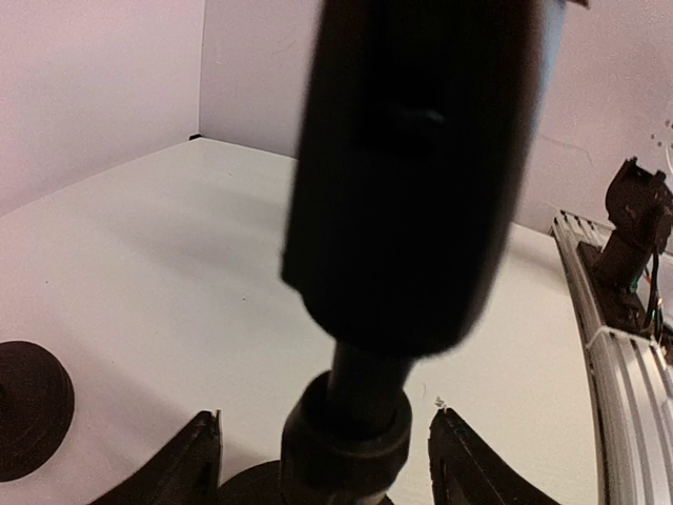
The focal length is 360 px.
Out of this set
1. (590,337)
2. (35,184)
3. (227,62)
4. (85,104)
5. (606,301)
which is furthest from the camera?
(227,62)

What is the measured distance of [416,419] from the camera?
0.698ft

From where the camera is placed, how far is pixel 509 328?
0.978 ft

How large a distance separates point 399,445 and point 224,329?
21.5 centimetres

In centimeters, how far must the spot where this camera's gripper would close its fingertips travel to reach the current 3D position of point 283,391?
13.9

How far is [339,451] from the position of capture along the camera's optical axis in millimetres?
70

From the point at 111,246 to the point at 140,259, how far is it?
46 millimetres

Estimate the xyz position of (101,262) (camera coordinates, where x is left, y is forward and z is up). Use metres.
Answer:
(0.225, 0.310, -0.016)

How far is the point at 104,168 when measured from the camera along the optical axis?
551 mm

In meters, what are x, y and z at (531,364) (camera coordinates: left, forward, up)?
(-0.175, 0.260, -0.101)

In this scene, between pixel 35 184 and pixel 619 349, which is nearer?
pixel 619 349

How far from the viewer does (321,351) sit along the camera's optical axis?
25.7 cm

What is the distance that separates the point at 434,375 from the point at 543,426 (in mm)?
95

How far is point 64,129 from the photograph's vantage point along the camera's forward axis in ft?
1.456

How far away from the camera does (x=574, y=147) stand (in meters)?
0.469

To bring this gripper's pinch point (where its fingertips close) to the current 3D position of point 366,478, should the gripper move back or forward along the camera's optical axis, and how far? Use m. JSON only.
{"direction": "back", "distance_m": 0.023}

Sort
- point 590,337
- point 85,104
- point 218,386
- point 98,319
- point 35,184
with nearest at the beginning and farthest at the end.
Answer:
point 218,386, point 98,319, point 590,337, point 35,184, point 85,104

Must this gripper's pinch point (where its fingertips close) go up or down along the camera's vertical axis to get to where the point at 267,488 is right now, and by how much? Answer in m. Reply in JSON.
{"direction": "down", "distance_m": 0.070}

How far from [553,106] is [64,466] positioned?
69.5cm

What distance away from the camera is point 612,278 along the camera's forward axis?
0.341 m

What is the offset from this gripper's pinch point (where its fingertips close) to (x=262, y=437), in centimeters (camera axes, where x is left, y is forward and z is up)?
(3.8, 9.8, -6.1)

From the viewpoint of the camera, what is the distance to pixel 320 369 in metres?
0.242

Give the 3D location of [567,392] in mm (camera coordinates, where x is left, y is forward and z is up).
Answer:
(-198, 232, -120)

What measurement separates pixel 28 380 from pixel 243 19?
0.687 m

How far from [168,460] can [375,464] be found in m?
0.046

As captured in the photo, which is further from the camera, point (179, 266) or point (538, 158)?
point (538, 158)

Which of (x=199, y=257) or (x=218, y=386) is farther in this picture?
(x=199, y=257)
